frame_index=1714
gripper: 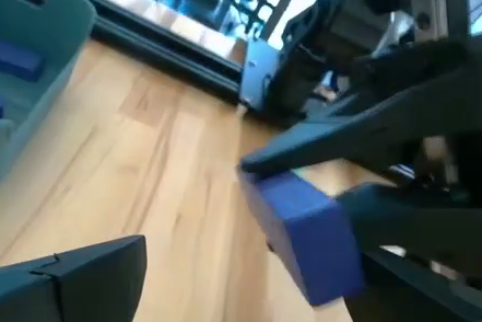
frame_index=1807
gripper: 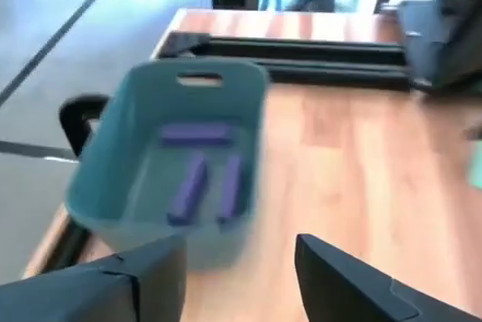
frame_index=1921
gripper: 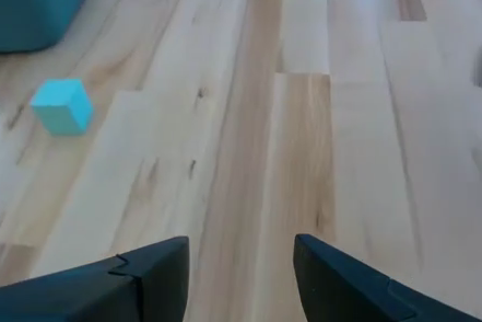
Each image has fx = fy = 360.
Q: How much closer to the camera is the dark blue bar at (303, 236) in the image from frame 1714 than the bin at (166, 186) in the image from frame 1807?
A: 26.8 centimeters
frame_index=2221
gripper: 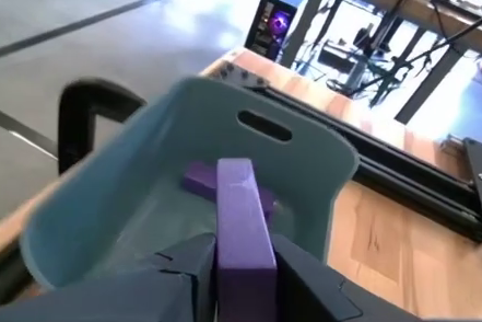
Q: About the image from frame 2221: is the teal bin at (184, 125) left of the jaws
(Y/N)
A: Y
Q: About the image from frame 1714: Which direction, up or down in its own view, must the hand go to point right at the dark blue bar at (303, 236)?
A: Up
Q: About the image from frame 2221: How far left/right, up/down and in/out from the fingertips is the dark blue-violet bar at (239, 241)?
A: 0.2 centimeters left / 1.2 centimeters up / 1.5 centimeters back
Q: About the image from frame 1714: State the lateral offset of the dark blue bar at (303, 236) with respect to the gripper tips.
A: 1.3 centimeters right
